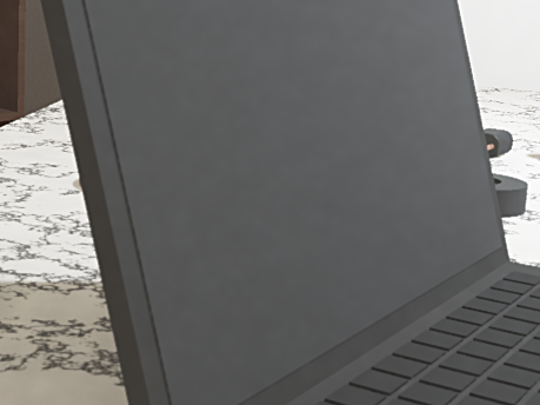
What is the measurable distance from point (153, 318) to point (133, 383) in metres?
0.019

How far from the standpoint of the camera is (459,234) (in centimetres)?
51.6

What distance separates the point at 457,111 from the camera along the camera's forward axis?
0.537 metres

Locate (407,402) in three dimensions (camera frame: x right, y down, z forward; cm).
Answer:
(4.7, 6.8, 37.3)

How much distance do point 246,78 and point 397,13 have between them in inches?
5.60

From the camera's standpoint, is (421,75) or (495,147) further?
(495,147)

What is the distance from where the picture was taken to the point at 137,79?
12.65 inches

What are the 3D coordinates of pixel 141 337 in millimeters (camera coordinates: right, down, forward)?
(-37, 38, 307)

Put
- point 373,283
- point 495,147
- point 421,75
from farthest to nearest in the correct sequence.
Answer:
1. point 495,147
2. point 421,75
3. point 373,283

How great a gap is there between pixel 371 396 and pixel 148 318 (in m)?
0.101

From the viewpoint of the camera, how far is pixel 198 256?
0.335 m

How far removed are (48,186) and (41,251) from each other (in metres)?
0.164

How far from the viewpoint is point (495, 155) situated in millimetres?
947

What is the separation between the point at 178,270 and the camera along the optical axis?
1.066ft

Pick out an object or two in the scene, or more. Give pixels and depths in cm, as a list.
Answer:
- laptop (332,211): 41.3 cm

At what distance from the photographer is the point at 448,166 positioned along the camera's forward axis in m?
0.518

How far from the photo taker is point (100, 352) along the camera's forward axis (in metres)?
0.434
